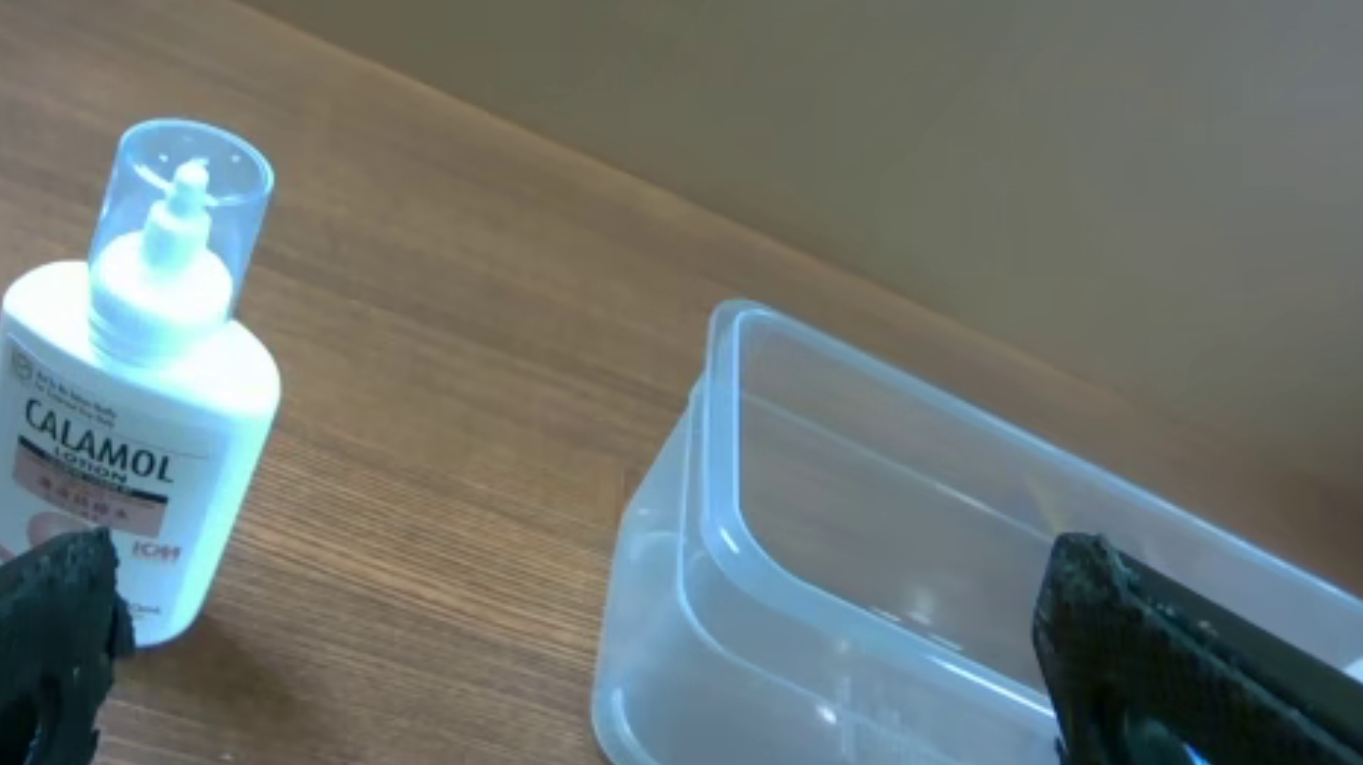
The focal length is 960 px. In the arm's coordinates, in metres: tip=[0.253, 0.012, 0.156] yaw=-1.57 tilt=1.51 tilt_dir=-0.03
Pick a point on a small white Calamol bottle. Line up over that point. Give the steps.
Small white Calamol bottle: at (133, 383)
Going straight down, the gripper lands: below the image
Offset right in the image ~ -0.063 m
Offset up in the image ~ 0.088 m
Image right, in the arm's axes = (cos(yaw), sin(yaw)) = (cos(-1.57), sin(-1.57)) = (0.001, -1.000)
Image up, in the arm's axes = (-sin(yaw), cos(yaw)) = (1.000, 0.001)
Move = offset right * image right + offset up * image up = -0.063 * (0.001, -1.000) + 0.088 * (1.000, 0.001) = (0.088, 0.063) m
Target = tip + move = (0.253, 0.012) + (0.088, 0.063) = (0.341, 0.075) m
Distance to move = sqrt(0.088**2 + 0.063**2) = 0.108 m
Already lined up (within 0.02 m)? 0.108 >= 0.02, so no
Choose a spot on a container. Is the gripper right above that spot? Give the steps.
Container: at (849, 516)
Going straight down, the gripper lands: below the image
Offset right in the image ~ 0.176 m
Offset up in the image ~ 0.200 m
Image right, in the arm's axes = (cos(yaw), sin(yaw)) = (cos(-1.57), sin(-1.57)) = (0.001, -1.000)
Image up, in the arm's axes = (-sin(yaw), cos(yaw)) = (1.000, 0.001)
Move = offset right * image right + offset up * image up = 0.176 * (0.001, -1.000) + 0.200 * (1.000, 0.001) = (0.200, -0.176) m
Target = tip + move = (0.253, 0.012) + (0.200, -0.176) = (0.453, -0.164) m
Distance to move = sqrt(0.200**2 + (-0.176)**2) = 0.266 m
Lined up (within 0.02 m)? 0.266 >= 0.02, so no
